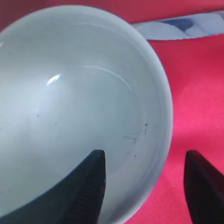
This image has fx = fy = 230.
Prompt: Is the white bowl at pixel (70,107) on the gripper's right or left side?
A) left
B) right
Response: A

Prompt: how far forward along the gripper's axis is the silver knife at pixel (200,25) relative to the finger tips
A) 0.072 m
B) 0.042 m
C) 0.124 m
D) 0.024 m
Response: A

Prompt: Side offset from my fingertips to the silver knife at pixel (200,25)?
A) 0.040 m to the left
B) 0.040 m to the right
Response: B

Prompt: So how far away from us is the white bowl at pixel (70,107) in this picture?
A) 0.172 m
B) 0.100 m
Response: A

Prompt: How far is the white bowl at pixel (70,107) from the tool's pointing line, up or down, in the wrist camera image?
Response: 0.010 m up.

